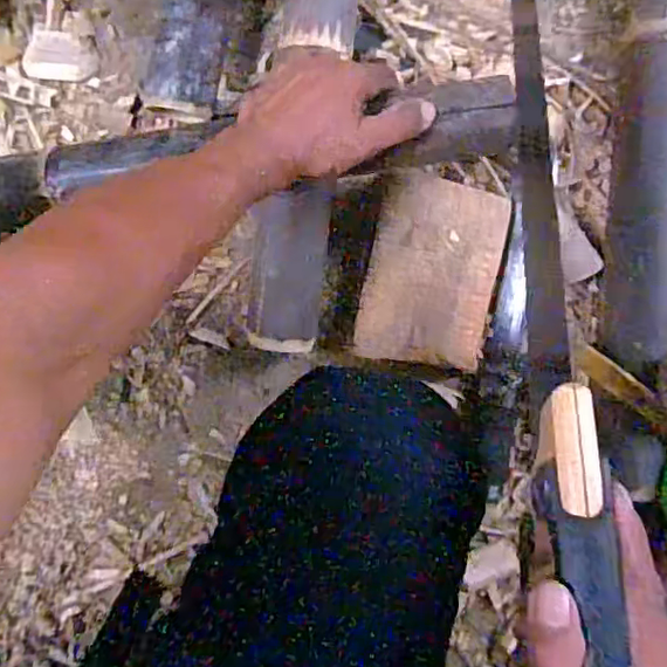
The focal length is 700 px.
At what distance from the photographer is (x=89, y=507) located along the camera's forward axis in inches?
25.90

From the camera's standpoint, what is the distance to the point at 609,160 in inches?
25.25

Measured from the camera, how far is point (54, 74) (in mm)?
607

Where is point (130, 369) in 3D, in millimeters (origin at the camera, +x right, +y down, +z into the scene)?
(-185, 28, 641)

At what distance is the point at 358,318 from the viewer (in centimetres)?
61.8

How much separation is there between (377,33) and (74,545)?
1.785 feet

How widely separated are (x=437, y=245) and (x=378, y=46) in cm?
18.9

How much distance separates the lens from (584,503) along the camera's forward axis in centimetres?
32.9

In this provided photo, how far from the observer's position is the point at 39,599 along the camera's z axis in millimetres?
656

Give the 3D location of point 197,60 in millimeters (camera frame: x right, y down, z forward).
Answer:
(-114, -231, 564)

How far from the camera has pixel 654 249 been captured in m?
0.633

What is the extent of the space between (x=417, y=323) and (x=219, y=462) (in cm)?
22.7

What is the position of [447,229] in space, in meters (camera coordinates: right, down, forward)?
(0.099, -0.094, 0.598)

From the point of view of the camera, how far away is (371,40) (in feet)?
1.998

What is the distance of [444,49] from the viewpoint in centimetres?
62.0
